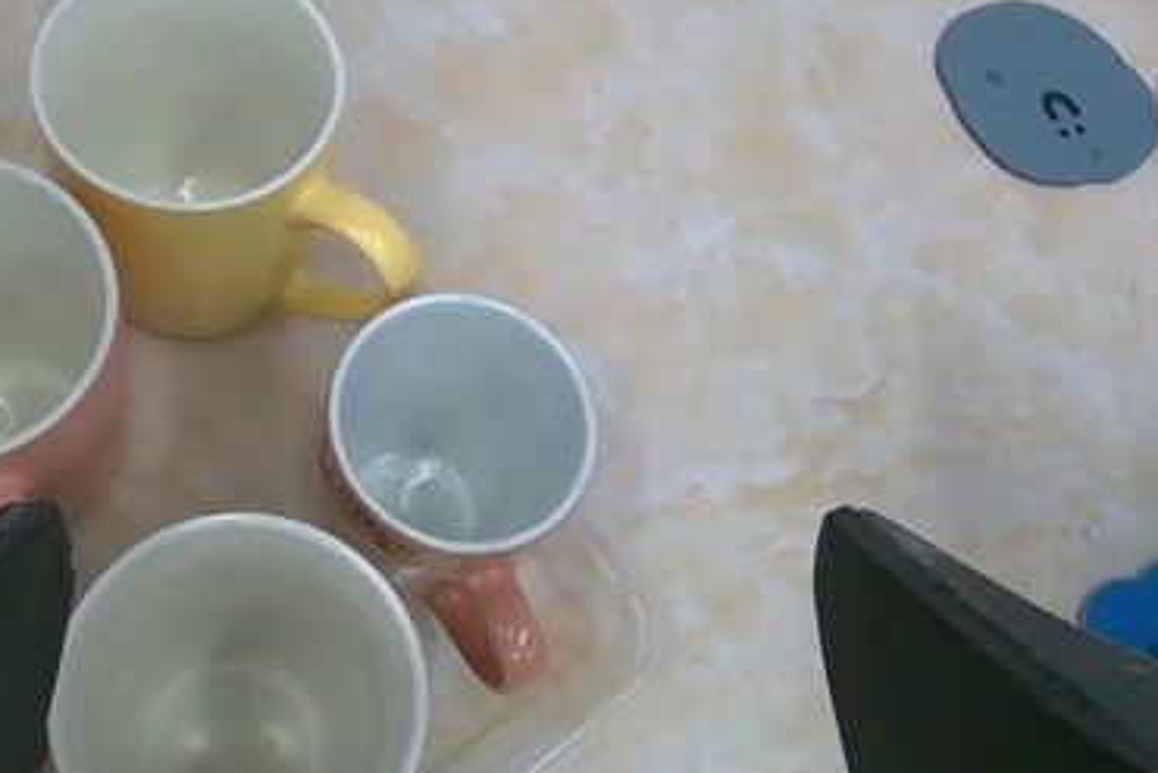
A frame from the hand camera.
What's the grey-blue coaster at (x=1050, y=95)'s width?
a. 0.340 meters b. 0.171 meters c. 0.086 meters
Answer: c
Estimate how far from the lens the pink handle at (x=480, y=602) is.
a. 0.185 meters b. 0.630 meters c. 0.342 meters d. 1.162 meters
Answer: c
